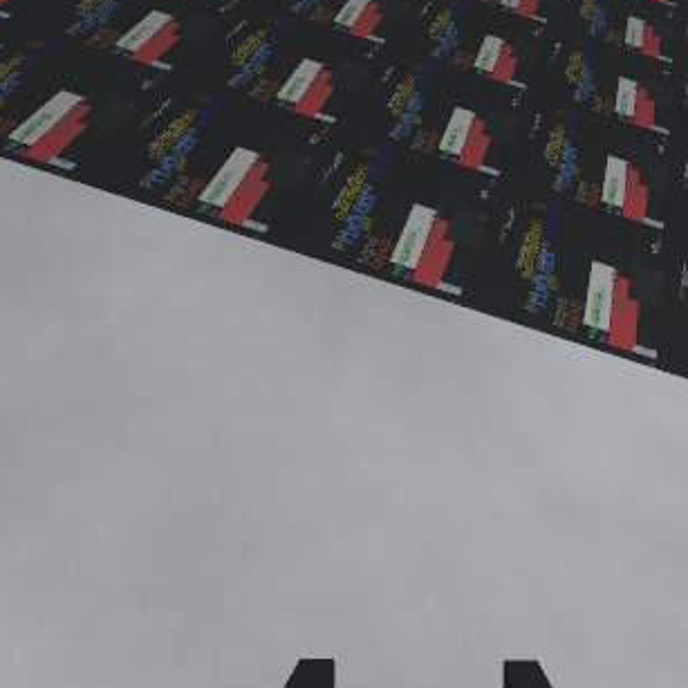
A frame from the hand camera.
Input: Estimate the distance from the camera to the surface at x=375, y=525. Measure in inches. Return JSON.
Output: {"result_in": 6.4}
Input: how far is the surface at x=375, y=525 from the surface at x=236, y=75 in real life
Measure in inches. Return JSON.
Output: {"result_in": 58.2}
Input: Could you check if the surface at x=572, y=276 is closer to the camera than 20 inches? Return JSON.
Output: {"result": false}
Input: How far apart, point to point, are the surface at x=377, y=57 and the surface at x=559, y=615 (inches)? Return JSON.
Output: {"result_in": 63.8}
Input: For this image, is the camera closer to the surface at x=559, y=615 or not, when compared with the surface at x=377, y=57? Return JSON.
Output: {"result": true}
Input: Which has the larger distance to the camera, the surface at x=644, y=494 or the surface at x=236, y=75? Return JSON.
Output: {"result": "surface at x=236, y=75"}
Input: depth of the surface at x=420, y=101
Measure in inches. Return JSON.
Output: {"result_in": 58.8}
